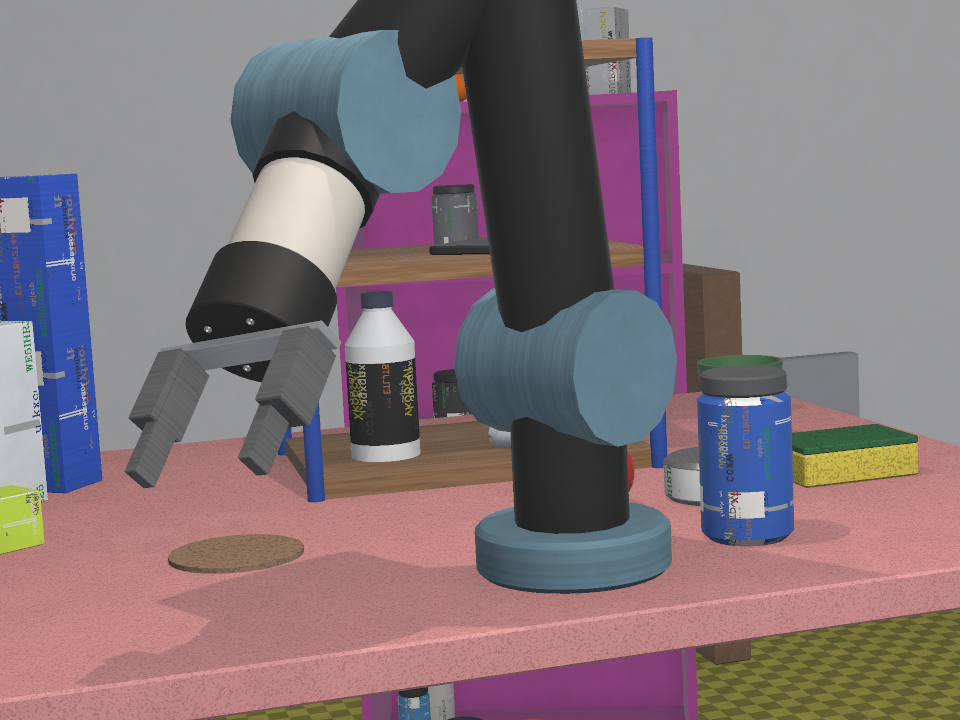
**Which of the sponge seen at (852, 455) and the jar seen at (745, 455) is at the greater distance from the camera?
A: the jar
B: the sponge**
B

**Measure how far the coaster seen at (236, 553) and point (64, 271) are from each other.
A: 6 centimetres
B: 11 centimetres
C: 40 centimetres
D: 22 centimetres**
C

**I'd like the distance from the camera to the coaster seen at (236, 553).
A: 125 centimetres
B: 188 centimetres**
A

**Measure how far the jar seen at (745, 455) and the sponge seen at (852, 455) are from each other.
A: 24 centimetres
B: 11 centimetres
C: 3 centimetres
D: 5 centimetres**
A

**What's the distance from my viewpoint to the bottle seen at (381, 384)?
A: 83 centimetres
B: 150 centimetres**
B

